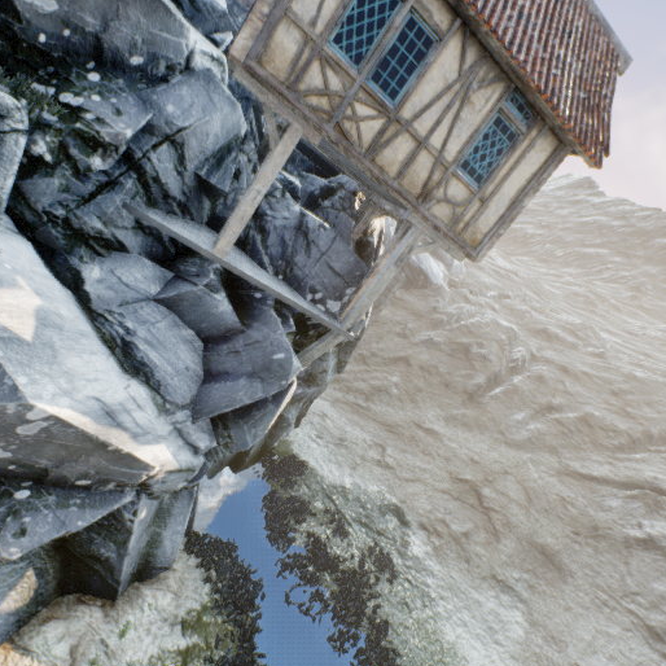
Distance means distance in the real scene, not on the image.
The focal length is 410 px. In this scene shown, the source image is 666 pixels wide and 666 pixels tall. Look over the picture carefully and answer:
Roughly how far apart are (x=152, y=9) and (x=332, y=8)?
2.79 meters

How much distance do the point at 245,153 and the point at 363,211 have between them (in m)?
3.79

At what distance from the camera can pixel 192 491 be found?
32.8 feet

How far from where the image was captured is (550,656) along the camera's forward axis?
537 inches

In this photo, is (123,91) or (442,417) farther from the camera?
(442,417)

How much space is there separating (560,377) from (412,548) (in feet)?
77.3

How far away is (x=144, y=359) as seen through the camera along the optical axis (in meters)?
7.82

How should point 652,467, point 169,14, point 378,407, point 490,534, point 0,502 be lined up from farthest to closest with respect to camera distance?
point 652,467, point 378,407, point 490,534, point 169,14, point 0,502

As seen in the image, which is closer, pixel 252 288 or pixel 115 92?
pixel 115 92

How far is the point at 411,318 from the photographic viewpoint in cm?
3261

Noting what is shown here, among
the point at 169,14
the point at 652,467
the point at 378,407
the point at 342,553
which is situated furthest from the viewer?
the point at 652,467

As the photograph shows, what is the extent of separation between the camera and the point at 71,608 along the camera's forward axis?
7.33 m

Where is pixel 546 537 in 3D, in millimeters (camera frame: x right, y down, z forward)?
(9958, 9531, 18832)

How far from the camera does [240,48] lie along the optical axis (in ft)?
22.5

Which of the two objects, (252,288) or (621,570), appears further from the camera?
(621,570)

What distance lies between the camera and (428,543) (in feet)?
51.3

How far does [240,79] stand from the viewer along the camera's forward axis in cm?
713

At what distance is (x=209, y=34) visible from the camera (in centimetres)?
834

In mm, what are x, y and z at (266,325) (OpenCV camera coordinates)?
(-1440, -141, 9115)

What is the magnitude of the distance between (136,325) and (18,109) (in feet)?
11.9

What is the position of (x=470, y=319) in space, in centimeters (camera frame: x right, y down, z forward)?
(1197, -112, 3547)

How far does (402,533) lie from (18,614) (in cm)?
1236

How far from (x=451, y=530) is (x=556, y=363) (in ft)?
74.6
